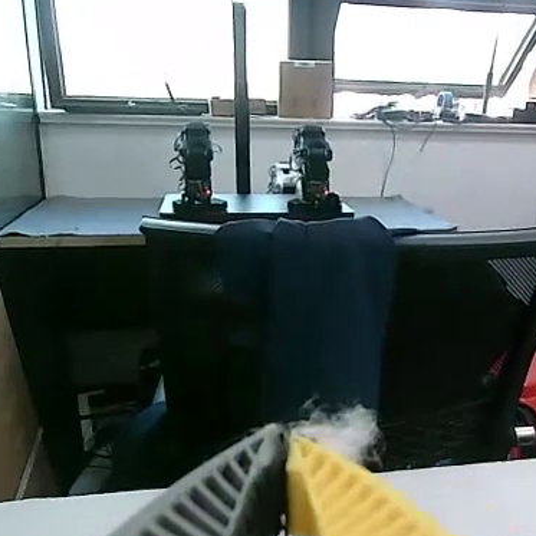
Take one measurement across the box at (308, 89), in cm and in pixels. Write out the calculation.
Physical span ≈ 13.9 cm
Opposite edges: (280, 89), (332, 89)
Apparent span = 332 - 280 = 52 px
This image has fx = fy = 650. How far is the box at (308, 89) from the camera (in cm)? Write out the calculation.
Distance = focal length × physical span / apparent span = 650 × 13.9 / 52 = 173.8 cm
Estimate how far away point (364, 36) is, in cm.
179.4
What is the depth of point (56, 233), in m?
1.408
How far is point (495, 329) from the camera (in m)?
0.704
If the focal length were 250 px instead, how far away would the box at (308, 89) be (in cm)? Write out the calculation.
Distance = focal length × physical span / apparent span = 250 × 13.9 / 52 = 66.8 cm
